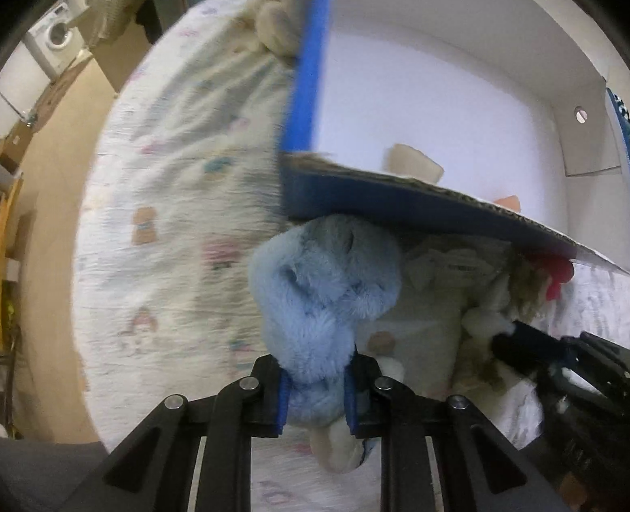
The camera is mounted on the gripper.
Estimate how far from the lens the fluffy blue plush toy at pixel <322, 294> is.
[A] 0.087 metres
[B] 0.022 metres
[C] 0.044 metres
[A] 0.087 metres
How far does the white box at pixel <419, 115> lie from the point of view of this shot?
[A] 0.255 metres
[B] 0.163 metres
[B] 0.163 metres
Depth order question: does the spot at <264, 236> come after the spot at <191, 429> going away from the camera?
[A] Yes
[B] No
[A] Yes
Need depth of the patterned bedspread at pixel <176, 237> from the camera.
[A] 0.138 metres
[B] 0.088 metres
[A] 0.138 metres
